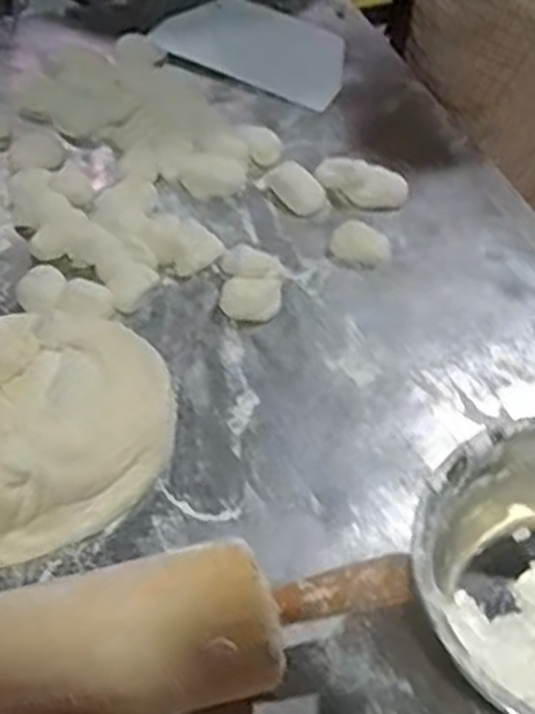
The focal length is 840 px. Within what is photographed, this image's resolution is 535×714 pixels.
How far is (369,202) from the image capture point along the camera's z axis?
27.35 inches

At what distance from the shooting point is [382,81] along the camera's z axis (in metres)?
0.78

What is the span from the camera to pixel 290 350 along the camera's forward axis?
1.987 ft

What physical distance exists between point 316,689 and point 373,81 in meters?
0.54

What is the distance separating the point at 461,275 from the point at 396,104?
18.6 centimetres

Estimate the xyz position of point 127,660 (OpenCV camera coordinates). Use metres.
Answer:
(-0.065, 0.141, 0.371)

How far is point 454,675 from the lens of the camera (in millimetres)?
463

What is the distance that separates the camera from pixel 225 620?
38.5cm

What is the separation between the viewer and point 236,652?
38.8 centimetres

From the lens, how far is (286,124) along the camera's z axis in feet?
2.44

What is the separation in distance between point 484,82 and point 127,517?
0.61m

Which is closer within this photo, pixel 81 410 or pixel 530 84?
pixel 81 410

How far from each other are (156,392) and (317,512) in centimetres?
12.7

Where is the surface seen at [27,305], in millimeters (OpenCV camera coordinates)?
(-165, -34, 577)

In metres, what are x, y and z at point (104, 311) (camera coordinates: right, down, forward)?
(-0.111, -0.029, 0.573)

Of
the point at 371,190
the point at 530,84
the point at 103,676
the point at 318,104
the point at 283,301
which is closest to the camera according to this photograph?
the point at 103,676

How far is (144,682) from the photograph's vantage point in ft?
1.23

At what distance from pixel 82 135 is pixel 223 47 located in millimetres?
170

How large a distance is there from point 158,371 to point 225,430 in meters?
0.06

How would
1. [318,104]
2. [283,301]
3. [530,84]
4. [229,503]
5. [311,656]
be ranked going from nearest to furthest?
[311,656], [229,503], [283,301], [318,104], [530,84]

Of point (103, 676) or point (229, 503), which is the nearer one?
point (103, 676)

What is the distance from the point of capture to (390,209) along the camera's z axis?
69.8cm

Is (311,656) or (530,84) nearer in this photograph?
(311,656)
